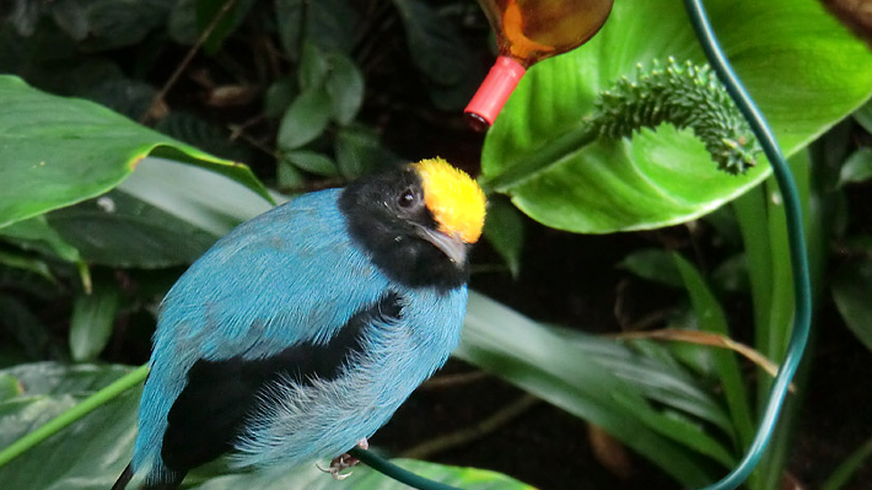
1. How far from the camera would you say the blue bird is (centimetres)? Answer in JSON.
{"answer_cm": 36.8}
2. Nearer to camera: the spot at 33,177, or the red nozzle? Answer in JSON.
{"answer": "red nozzle"}
3. I'd like the distance from the camera to the spot at 219,370. (in centimetres) Answer in JSON.
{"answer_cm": 36.7}
4. For the spot at 47,159 and the spot at 57,462, which is farther from the camera? Answer in JSON.
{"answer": "spot at 57,462"}
5. How far do you reckon the blue bird seen at 305,332 is from the red nozzle seen at 494,92 (centimetres)? Answer in JSON.
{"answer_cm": 7.1}
6. Length of the straight line joining the spot at 33,177 and the spot at 219,370 (centimetres)? Answer in JSON.
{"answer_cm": 8.3}
